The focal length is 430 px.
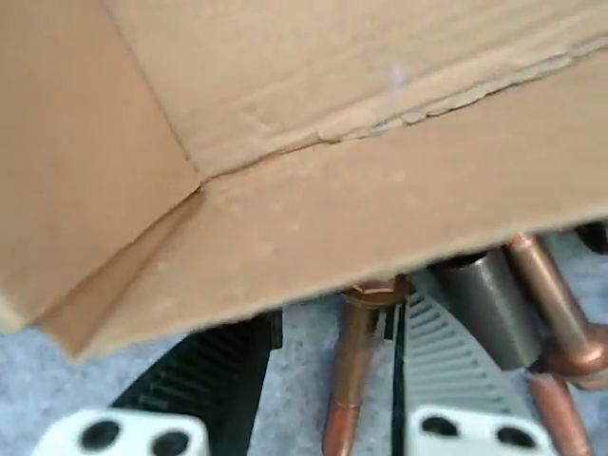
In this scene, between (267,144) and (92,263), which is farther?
(267,144)

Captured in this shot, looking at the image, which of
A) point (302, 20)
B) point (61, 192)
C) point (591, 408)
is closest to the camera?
point (61, 192)

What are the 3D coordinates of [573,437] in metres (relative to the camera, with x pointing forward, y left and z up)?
(0.119, -0.075, -0.059)

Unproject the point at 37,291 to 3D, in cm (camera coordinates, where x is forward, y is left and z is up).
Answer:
(5.7, 3.5, -0.9)

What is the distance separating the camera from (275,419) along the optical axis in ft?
0.427

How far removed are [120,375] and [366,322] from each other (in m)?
0.074

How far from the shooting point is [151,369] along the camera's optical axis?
0.088 m

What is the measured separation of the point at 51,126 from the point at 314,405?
101 mm

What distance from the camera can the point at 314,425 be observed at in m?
0.131

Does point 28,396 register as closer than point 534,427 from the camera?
No

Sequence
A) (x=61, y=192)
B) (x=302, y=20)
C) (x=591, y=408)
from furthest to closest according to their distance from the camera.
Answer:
(x=591, y=408)
(x=302, y=20)
(x=61, y=192)

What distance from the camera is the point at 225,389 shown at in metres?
0.087

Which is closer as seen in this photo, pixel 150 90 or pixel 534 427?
pixel 534 427

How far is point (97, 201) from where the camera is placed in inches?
2.87

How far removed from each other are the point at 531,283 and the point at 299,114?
67 millimetres

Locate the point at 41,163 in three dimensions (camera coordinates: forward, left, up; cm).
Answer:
(6.4, 3.9, 0.9)

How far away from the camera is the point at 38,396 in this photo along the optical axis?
0.423 feet

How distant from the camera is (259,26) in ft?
0.303

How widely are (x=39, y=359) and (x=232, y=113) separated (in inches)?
3.61

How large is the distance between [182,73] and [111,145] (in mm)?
27

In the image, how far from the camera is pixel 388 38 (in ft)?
0.302

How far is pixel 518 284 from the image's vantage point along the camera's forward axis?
101mm

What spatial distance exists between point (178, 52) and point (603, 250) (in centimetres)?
10.4
